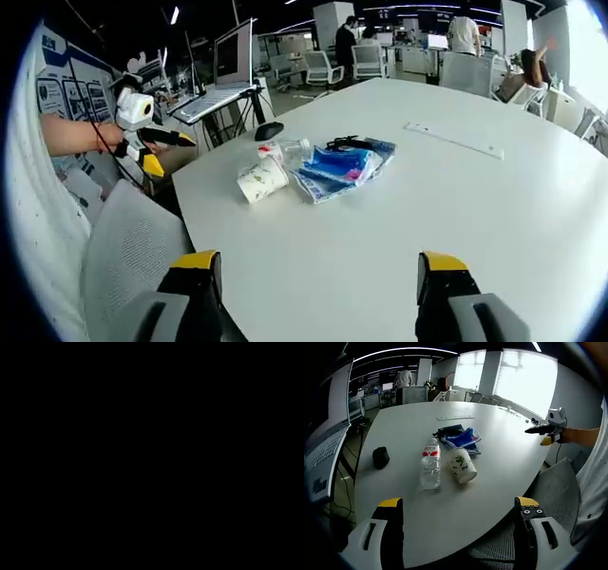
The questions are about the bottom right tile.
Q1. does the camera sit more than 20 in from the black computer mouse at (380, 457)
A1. No.

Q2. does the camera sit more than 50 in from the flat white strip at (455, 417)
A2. No.

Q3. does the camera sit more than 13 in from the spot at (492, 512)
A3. No.

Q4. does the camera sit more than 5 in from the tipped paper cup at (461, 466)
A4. Yes.

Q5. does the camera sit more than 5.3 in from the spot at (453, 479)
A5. Yes.

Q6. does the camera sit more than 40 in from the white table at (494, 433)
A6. No.

